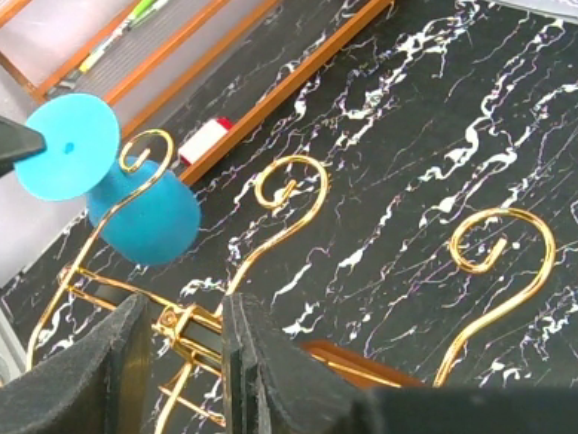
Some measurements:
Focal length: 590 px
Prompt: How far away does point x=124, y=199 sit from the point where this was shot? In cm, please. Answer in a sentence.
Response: From where the picture was taken, point x=124, y=199 is about 41.8 cm away.

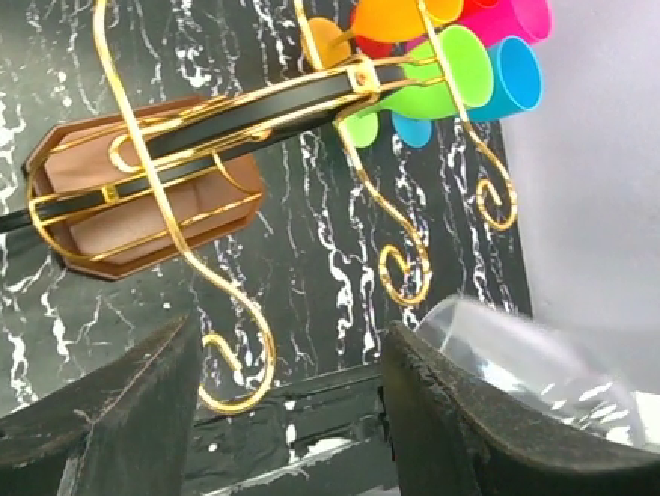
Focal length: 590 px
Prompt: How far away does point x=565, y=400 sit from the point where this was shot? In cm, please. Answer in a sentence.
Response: From where the picture was taken, point x=565, y=400 is about 22.3 cm away.

